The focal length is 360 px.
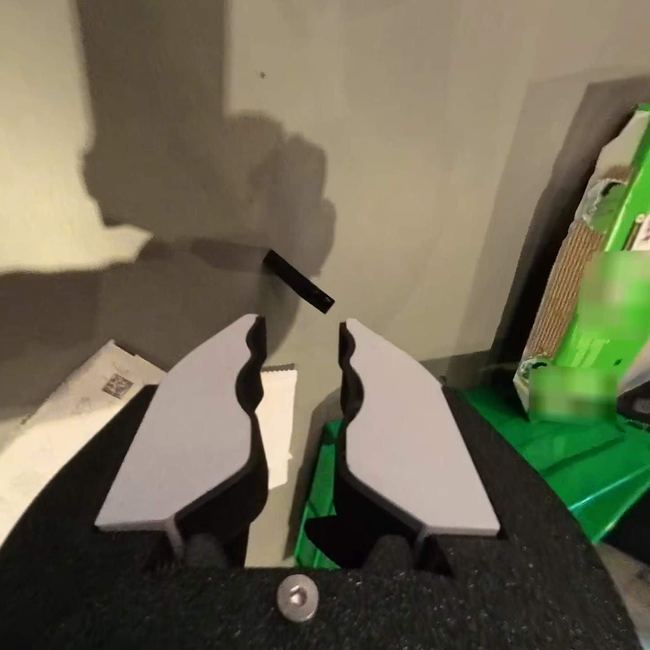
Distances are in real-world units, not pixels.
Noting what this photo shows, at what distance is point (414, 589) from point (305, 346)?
0.188m

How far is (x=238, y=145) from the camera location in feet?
0.527

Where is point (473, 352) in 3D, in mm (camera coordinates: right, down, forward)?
(133, 26, 334)

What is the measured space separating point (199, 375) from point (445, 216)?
0.655 ft

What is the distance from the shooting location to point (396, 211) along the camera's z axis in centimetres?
21.9

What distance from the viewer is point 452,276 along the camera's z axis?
0.271 m

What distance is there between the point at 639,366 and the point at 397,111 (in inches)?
12.00

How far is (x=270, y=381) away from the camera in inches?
8.76

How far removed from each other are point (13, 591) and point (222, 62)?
17.1 cm

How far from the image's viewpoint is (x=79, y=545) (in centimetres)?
5.4

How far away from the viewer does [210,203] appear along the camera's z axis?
0.543ft

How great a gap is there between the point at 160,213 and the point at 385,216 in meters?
0.123

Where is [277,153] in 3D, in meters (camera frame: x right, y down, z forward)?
(-0.022, -0.078, 0.171)

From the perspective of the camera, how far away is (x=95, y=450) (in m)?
0.070

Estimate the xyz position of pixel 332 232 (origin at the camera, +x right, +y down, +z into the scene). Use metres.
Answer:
(0.003, -0.051, 0.204)

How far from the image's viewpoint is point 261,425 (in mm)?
225

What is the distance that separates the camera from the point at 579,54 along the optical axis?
23.1 cm

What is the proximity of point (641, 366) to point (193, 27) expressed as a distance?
0.400 meters
